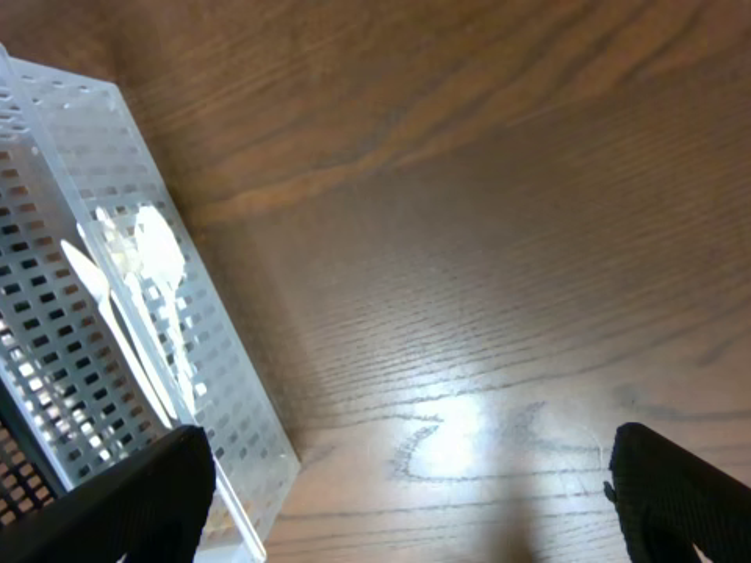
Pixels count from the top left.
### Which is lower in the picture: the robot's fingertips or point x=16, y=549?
point x=16, y=549

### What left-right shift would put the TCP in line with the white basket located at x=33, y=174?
27.8 cm left

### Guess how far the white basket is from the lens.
about 37.7 cm

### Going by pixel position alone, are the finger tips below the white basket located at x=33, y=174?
yes

